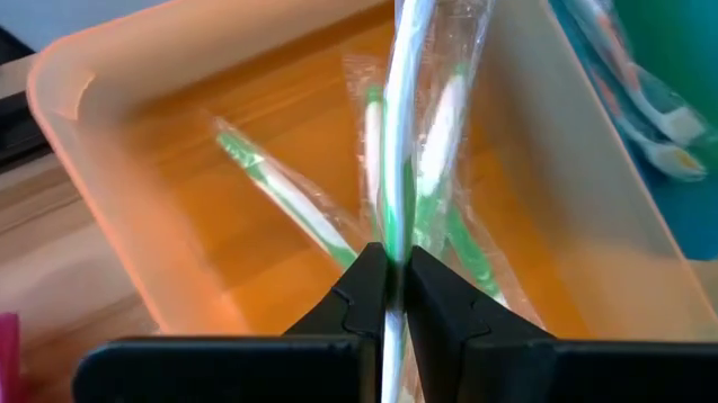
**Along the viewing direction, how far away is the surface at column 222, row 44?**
I'd estimate 15.3 centimeters.

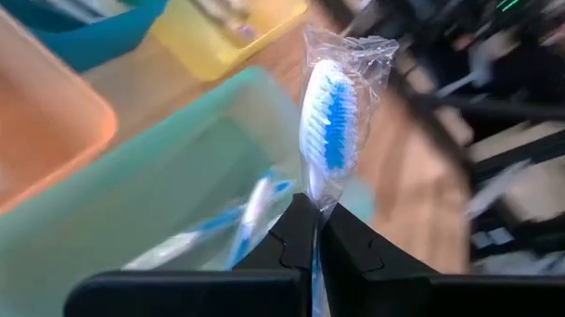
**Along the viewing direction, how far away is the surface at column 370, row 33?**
I'd estimate 59.7 centimeters.

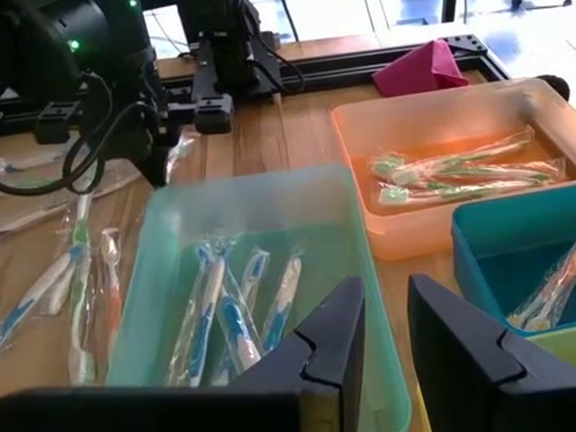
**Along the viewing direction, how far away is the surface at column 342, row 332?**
I'd estimate 7.3 centimeters.

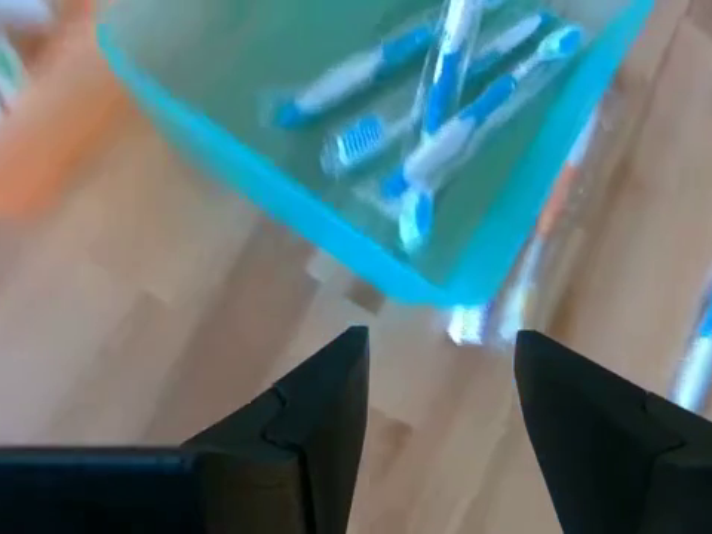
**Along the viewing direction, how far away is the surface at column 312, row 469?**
I'd estimate 6.2 centimeters.

